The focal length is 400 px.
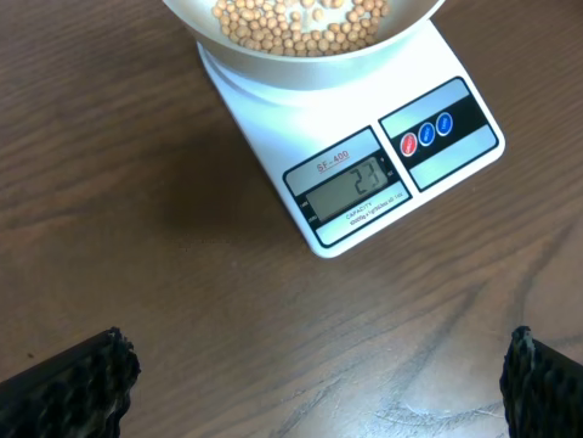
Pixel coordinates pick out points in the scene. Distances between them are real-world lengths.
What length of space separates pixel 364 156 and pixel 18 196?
0.23 m

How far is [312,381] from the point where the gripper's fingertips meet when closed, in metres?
0.17

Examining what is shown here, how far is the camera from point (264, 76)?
204 millimetres

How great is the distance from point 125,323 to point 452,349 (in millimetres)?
209

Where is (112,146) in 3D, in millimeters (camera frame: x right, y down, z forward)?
(-122, -50, 280)

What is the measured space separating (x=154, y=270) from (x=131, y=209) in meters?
0.04

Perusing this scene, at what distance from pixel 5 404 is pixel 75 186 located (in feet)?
0.78

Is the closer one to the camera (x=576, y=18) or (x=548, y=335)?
(x=548, y=335)

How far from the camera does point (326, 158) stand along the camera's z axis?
0.25 m

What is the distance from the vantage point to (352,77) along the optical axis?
21.3 cm

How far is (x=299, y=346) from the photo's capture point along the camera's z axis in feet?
0.82

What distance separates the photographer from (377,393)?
0.797ft

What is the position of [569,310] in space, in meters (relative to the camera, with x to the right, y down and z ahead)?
(0.185, 0.061, 0.246)

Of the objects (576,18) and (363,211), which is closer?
(363,211)

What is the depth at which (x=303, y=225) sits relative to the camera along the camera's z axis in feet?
0.81

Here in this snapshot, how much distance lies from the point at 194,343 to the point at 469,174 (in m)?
0.21

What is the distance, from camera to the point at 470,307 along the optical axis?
25.0 cm

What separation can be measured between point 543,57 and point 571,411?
0.978 feet

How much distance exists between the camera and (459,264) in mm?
256

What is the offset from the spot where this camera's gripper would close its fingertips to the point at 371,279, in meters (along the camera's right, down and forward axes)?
(0.046, 0.006, 0.161)

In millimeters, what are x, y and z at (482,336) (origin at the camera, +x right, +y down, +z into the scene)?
(124, 76, 246)

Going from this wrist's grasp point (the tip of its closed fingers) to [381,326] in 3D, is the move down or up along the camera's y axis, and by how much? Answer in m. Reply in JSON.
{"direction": "down", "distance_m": 0.035}

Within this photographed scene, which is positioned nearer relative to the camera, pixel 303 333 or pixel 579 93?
pixel 303 333

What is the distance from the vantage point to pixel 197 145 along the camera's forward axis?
27.8cm

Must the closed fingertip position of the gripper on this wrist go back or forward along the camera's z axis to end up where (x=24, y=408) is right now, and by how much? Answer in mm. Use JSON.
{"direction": "back", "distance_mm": 27}
